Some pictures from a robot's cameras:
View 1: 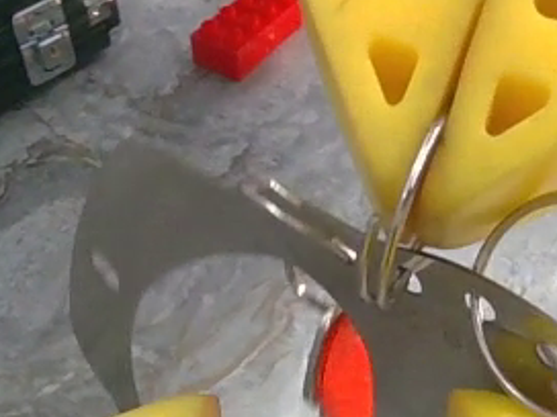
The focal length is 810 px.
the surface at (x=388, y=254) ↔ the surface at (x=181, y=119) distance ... 13.0 inches
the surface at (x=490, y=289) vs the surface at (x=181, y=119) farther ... the surface at (x=181, y=119)
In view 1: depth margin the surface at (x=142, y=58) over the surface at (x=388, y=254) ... 14.1 inches
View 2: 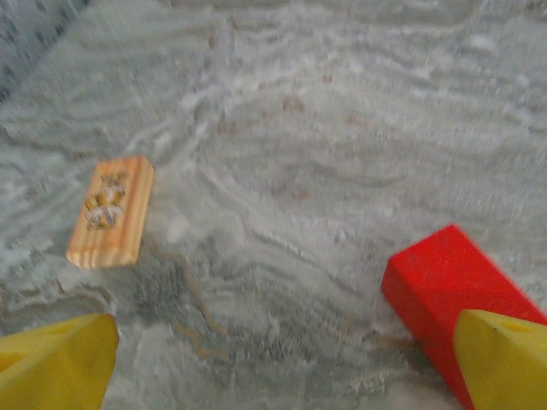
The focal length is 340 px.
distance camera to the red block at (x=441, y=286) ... 4.3 inches
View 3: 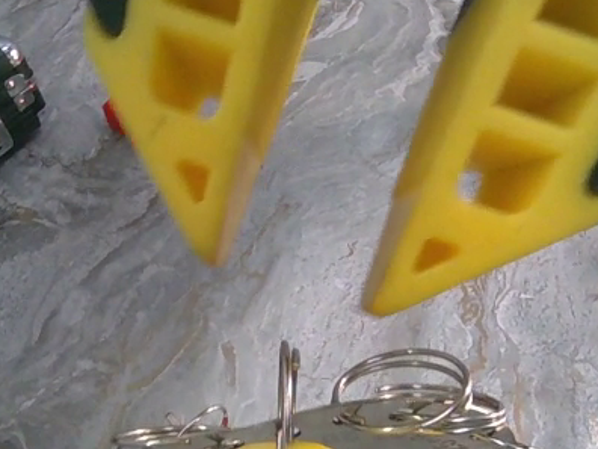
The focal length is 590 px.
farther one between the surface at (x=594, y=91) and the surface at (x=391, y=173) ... the surface at (x=391, y=173)
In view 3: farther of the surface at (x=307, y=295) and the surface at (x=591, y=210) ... the surface at (x=307, y=295)
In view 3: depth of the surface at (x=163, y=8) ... 3.1 inches
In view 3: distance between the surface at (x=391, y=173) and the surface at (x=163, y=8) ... 11.4 inches
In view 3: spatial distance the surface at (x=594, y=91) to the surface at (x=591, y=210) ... 0.6 inches
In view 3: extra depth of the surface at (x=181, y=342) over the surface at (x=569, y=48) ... 8.4 inches
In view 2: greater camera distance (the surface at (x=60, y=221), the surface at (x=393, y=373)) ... the surface at (x=60, y=221)
